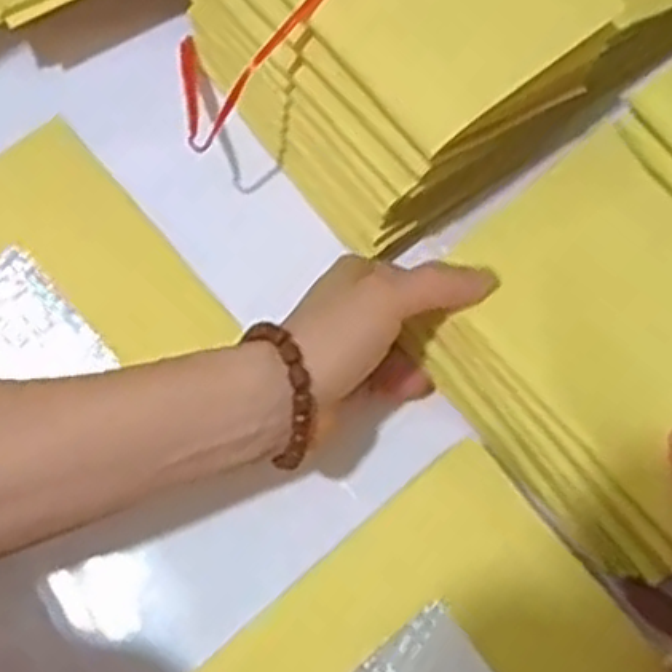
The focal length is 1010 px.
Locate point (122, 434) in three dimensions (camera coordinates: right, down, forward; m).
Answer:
(-0.076, 0.035, 0.360)

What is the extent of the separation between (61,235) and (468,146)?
0.754 feet

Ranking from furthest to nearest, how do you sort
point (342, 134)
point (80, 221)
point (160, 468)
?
1. point (80, 221)
2. point (342, 134)
3. point (160, 468)

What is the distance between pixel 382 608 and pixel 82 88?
0.328m

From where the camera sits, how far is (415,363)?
489 mm

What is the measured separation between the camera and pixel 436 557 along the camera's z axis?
1.417 ft

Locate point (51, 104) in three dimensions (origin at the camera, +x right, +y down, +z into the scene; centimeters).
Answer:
(-16.2, -13.1, 55.9)

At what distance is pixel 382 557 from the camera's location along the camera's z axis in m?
0.435

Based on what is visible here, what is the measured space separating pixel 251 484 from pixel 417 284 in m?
0.149

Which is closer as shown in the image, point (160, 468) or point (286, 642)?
point (160, 468)

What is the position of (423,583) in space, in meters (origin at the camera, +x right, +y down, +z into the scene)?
(0.036, 0.102, 0.431)

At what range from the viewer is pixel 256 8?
20.16 inches

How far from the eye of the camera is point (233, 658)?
1.398ft

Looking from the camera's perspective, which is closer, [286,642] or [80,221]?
[286,642]

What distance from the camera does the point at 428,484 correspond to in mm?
445

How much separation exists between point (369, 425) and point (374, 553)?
82mm

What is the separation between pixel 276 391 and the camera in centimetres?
38.7

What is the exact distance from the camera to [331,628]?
0.429 meters

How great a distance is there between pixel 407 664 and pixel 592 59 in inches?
11.13

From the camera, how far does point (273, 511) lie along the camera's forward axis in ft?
2.128

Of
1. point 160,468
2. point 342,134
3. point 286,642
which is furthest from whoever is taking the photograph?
point 342,134

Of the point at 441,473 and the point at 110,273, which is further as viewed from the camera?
the point at 110,273

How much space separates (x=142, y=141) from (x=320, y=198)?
0.127m
